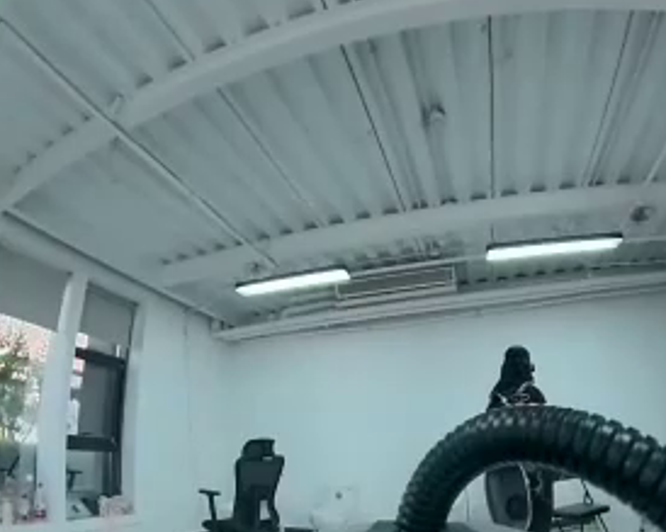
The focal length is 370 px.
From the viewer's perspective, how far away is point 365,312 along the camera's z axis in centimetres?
388.5

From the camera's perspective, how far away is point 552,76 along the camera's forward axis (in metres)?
1.71

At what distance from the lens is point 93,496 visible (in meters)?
2.75

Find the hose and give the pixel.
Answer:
(565, 443)

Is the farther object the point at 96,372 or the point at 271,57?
the point at 96,372

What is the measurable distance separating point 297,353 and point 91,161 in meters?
2.91

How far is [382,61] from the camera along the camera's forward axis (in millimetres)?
1811

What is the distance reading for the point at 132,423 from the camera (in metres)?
3.26

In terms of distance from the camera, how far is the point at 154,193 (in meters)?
2.75

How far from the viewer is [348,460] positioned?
3.57 metres

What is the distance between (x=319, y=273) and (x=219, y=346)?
7.114ft

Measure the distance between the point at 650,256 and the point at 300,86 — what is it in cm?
389.2

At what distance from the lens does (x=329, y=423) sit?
3.83 metres

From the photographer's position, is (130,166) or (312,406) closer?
(130,166)

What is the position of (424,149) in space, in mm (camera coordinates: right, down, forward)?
(565, -770, 2332)

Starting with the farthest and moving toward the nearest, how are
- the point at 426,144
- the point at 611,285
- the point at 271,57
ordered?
the point at 611,285, the point at 426,144, the point at 271,57

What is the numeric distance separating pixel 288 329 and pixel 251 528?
2.26 metres

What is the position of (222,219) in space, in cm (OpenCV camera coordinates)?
(-80.3, -34.5, 273.3)
